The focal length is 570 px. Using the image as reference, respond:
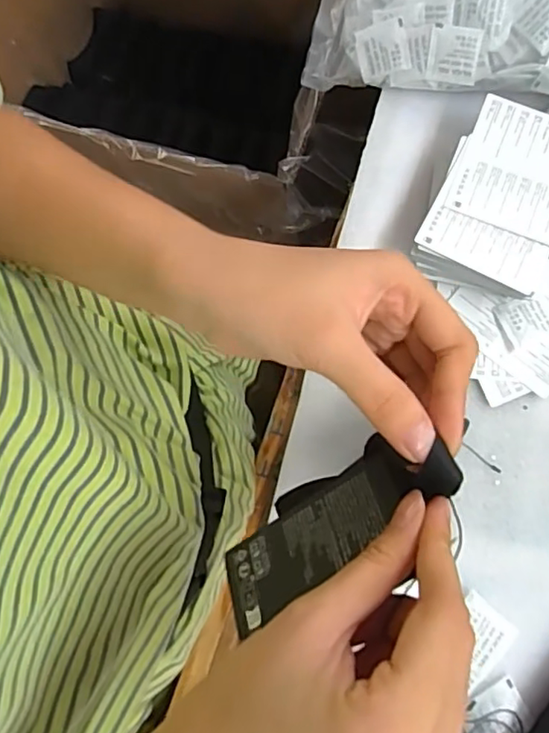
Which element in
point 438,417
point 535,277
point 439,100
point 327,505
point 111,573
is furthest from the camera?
point 439,100

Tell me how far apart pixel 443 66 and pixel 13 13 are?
0.853m

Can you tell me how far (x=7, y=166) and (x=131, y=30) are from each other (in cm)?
114.9

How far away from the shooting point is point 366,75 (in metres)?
0.452

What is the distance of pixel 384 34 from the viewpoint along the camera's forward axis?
1.424ft

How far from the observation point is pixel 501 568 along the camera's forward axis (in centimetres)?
38.7

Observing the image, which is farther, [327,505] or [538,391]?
[538,391]

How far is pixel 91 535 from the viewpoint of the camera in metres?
0.274

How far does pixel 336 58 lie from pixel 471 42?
0.120 metres

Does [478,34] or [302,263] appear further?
[478,34]

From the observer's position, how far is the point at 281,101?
4.314 ft

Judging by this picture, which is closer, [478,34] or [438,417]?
[438,417]

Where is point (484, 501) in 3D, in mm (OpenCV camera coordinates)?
(151, 94, 396)

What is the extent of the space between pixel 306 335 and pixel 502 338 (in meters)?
0.259

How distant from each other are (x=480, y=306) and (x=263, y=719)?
0.324 metres

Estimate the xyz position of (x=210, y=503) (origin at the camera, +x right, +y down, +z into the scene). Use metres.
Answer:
(-0.034, 0.080, 0.362)

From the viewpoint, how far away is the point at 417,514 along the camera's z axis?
0.208m

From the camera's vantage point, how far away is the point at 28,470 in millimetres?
232

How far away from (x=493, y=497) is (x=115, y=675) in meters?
0.253

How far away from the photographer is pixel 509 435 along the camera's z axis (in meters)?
0.400

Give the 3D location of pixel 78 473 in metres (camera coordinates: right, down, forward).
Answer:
(-0.076, 0.041, 0.250)

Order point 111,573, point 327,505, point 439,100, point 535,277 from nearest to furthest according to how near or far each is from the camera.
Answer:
point 327,505 < point 111,573 < point 535,277 < point 439,100

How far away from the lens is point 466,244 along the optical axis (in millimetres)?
393
